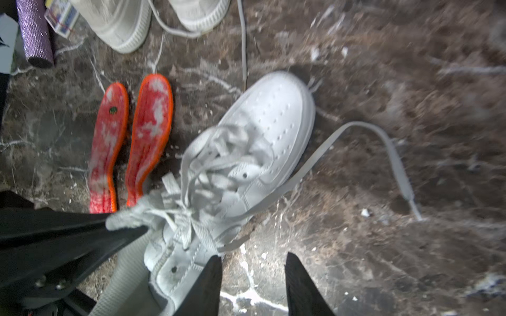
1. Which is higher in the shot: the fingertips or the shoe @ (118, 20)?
the shoe @ (118, 20)
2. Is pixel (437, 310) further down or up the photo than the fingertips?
down
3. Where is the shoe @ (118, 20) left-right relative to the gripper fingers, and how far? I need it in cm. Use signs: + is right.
-18.9
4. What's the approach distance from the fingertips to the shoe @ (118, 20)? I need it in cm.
24.5
